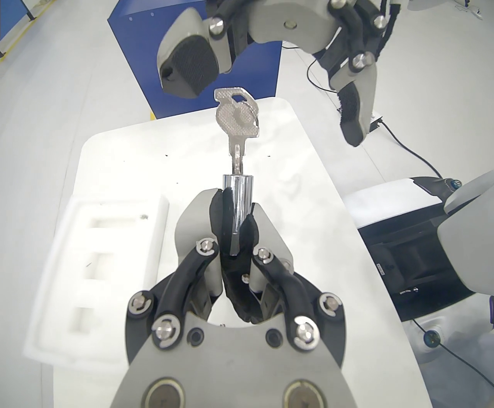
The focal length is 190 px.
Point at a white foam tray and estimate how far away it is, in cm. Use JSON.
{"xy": [103, 257], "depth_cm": 33.0}
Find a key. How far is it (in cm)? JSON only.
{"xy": [237, 118], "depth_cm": 10.9}
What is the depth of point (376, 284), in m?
0.312
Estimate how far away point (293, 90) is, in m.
1.490
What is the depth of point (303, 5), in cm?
9.5
